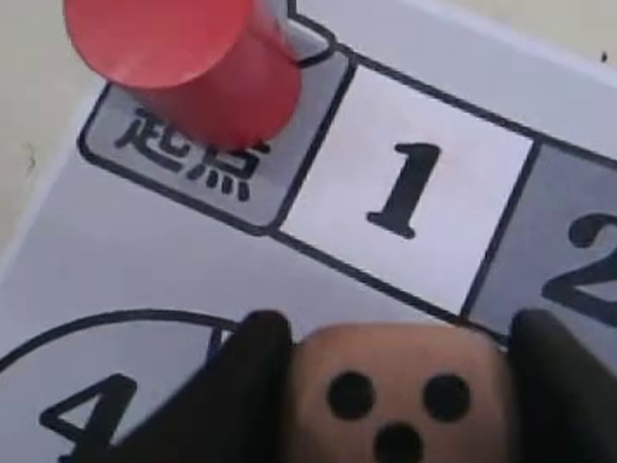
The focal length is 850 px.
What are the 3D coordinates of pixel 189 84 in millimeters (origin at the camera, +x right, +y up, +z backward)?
(-21, 26, -151)

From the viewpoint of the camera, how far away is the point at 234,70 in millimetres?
157

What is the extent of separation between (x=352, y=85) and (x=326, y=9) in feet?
0.07

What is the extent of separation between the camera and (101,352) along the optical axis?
0.663 ft

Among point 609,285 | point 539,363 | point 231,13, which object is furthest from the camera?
point 609,285

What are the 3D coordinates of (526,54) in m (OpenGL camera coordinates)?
(0.051, 0.042, -0.197)

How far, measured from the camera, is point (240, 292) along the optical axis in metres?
0.20

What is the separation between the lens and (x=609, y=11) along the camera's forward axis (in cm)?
19.6

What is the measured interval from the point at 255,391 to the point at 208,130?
9.6 cm

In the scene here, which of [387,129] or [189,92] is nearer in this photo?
[189,92]

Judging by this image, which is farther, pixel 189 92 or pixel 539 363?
pixel 189 92

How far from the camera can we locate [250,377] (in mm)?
98

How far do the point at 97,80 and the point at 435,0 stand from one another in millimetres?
84

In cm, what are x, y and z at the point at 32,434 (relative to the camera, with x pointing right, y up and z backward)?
(-6.2, -4.5, -20.2)

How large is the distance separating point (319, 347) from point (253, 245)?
95 millimetres

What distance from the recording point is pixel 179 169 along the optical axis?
8.08 inches

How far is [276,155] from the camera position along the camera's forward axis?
0.20 metres

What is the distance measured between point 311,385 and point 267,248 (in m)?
0.10

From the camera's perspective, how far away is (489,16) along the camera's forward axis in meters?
0.20

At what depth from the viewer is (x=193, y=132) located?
0.19m

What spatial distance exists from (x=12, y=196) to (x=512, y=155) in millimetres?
119

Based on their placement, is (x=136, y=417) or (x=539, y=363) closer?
(x=539, y=363)

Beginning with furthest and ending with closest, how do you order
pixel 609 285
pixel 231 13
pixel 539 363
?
1. pixel 609 285
2. pixel 231 13
3. pixel 539 363
